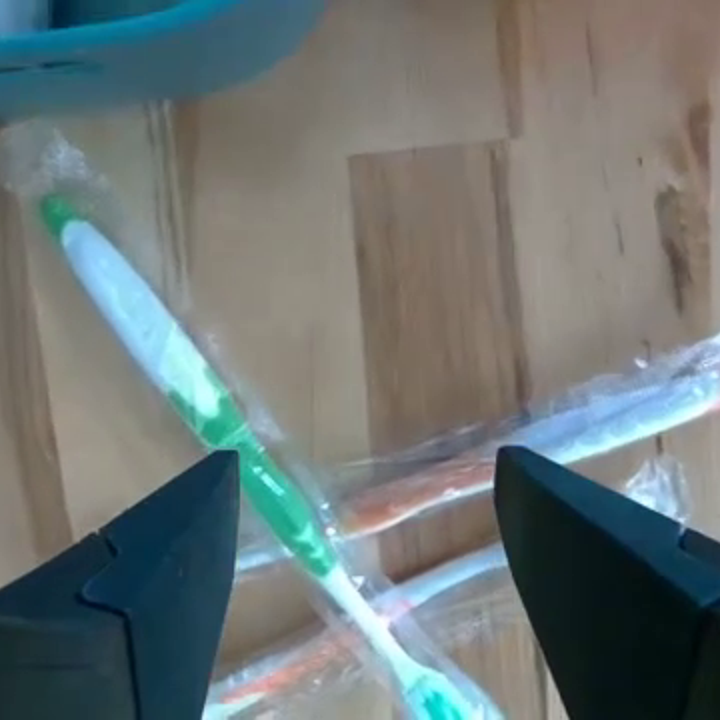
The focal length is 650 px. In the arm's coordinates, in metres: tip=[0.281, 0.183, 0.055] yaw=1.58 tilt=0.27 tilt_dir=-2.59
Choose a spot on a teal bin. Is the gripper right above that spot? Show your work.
Teal bin: at (129, 51)
Where the gripper would land: (391, 399)
Error right in the picture ~ -0.036 m
Error up in the picture ~ 0.065 m
Picture right, in the arm's axes = (cos(yaw), sin(yaw)) = (cos(1.58), sin(1.58)) = (-0.009, 1.000)
Picture up, in the arm's axes = (-sin(yaw), cos(yaw)) = (-1.000, -0.009)
Move = error right * picture right + error up * picture up = -0.036 * (-0.009, 1.000) + 0.065 * (-1.000, -0.009) = (-0.065, -0.037) m
Target = tip + move = (0.281, 0.183) + (-0.065, -0.037) = (0.216, 0.146) m
Distance to move = sqrt((-0.065)**2 + (-0.037)**2) = 0.075 m
Lined up (within 0.02 m)? 0.075 >= 0.02, so no
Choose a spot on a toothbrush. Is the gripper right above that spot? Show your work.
Toothbrush: at (165, 351)
Where the gripper would land: (391, 399)
Error right in the picture ~ -0.056 m
Error up in the picture ~ 0.014 m
Picture right, in the arm's axes = (cos(yaw), sin(yaw)) = (cos(1.58), sin(1.58)) = (-0.009, 1.000)
Picture up, in the arm's axes = (-sin(yaw), cos(yaw)) = (-1.000, -0.009)
Move = error right * picture right + error up * picture up = -0.056 * (-0.009, 1.000) + 0.014 * (-1.000, -0.009) = (-0.013, -0.056) m
Target = tip + move = (0.281, 0.183) + (-0.013, -0.056) = (0.268, 0.127) m
Distance to move = sqrt((-0.013)**2 + (-0.056)**2) = 0.057 m
Lined up (within 0.02 m)? 0.057 >= 0.02, so no
